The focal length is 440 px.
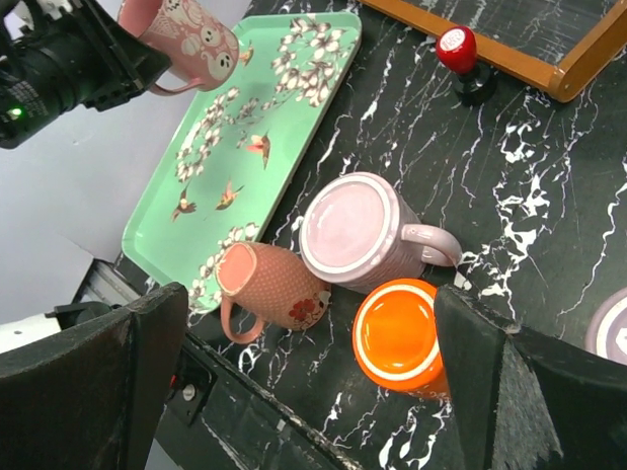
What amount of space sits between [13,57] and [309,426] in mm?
408

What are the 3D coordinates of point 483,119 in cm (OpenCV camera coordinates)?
(17.0, -11.5, 43.1)

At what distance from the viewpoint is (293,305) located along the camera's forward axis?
0.436 meters

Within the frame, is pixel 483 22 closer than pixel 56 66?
No

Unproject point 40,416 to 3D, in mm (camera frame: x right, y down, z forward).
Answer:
(-46, 31, 75)

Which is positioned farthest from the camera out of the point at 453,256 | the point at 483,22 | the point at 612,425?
the point at 483,22

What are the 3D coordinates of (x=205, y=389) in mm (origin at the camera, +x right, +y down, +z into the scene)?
(-129, 185, 527)

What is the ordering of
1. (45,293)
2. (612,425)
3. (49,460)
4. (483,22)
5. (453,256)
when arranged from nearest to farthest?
(612,425)
(49,460)
(453,256)
(483,22)
(45,293)

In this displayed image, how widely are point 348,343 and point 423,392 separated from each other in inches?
5.21

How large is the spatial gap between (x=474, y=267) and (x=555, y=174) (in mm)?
106

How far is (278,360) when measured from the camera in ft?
1.575

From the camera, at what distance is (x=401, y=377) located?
0.989ft

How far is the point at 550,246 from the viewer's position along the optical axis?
0.352m

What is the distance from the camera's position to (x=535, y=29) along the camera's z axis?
42.9 cm

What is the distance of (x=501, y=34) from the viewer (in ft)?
1.482

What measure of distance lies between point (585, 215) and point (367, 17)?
0.401m

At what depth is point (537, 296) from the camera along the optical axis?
13.58 inches

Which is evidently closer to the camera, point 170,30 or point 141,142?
point 170,30

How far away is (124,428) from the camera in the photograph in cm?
10.5

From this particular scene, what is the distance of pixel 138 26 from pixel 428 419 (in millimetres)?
511

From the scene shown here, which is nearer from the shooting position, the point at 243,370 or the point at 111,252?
the point at 243,370

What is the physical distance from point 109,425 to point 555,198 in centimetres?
37.2

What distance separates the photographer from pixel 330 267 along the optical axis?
1.223 feet
